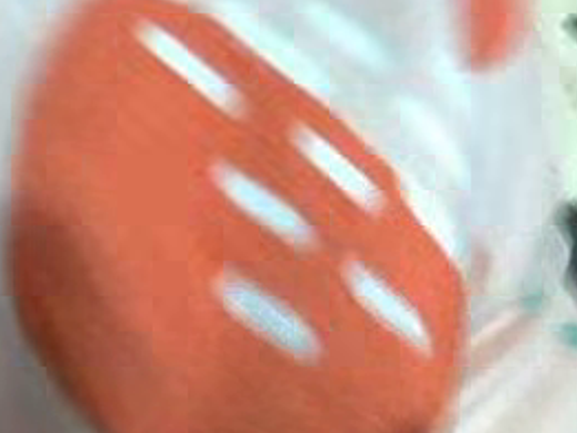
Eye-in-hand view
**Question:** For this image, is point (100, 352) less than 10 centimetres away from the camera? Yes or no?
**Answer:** yes

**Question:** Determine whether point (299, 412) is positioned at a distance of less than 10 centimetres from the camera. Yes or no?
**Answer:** yes

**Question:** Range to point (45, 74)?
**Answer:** about 6 centimetres

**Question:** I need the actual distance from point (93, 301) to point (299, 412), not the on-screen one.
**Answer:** about 2 centimetres

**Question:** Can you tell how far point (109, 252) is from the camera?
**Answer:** about 6 centimetres

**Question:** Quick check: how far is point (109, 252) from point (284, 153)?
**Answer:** about 2 centimetres

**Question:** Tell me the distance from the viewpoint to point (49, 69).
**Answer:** about 6 centimetres

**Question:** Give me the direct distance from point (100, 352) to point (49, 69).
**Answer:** about 2 centimetres

